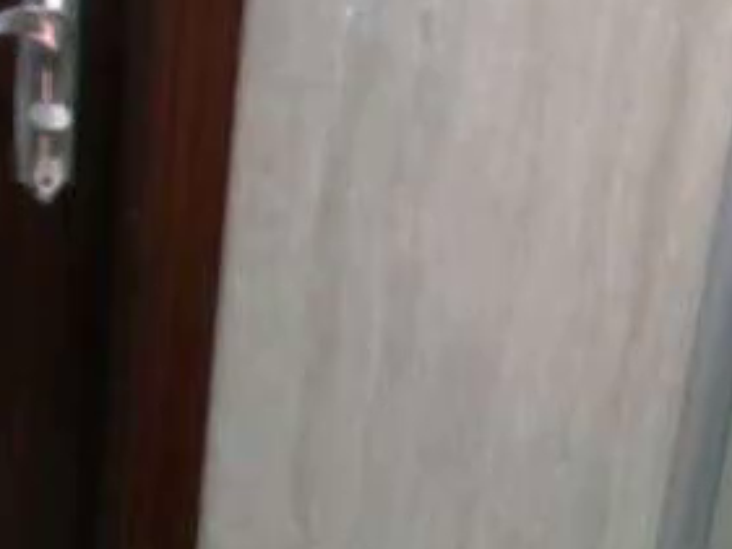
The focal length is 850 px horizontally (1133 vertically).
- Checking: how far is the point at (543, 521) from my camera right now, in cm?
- I'd estimate 81.4 centimeters.
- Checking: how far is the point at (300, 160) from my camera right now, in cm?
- I'd estimate 68.4 centimeters.
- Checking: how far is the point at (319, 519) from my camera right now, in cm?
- I'd estimate 74.0 centimeters.
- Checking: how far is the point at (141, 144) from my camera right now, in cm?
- I'd estimate 64.8 centimeters.
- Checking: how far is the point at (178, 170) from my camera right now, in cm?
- I'd estimate 64.2 centimeters.
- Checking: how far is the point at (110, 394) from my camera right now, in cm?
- I'd estimate 69.5 centimeters.
